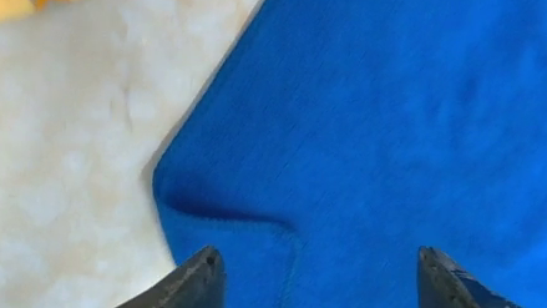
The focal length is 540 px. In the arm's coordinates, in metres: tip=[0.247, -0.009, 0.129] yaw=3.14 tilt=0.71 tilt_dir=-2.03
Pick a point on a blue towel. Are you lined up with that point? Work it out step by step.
Blue towel: at (423, 112)
Spot straight below the gripper: (232, 175)
Offset right in the picture ~ 0.102 m
Offset up in the picture ~ 0.026 m
Picture right, in the arm's axes = (cos(yaw), sin(yaw)) = (cos(3.14), sin(3.14)) = (-1.000, 0.002)
Picture up, in the arm's axes = (-sin(yaw), cos(yaw)) = (-0.002, -1.000)
Move = offset right * picture right + offset up * picture up = 0.102 * (-1.000, 0.002) + 0.026 * (-0.002, -1.000) = (-0.102, -0.026) m
Target = tip + move = (0.247, -0.009) + (-0.102, -0.026) = (0.145, -0.035) m
Length of the move = sqrt((-0.102)**2 + (-0.026)**2) = 0.105 m
Lined up (within 0.02 m)? 0.105 >= 0.02, so no
